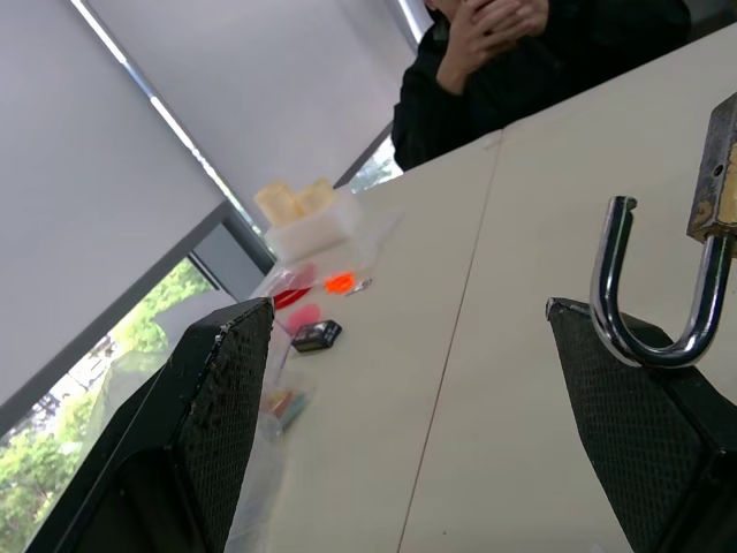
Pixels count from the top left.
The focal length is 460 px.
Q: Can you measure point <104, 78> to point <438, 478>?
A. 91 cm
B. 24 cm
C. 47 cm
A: A
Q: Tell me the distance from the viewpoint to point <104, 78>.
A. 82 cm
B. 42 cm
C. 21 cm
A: A
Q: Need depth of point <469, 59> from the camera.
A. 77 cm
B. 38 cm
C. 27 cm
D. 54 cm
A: A
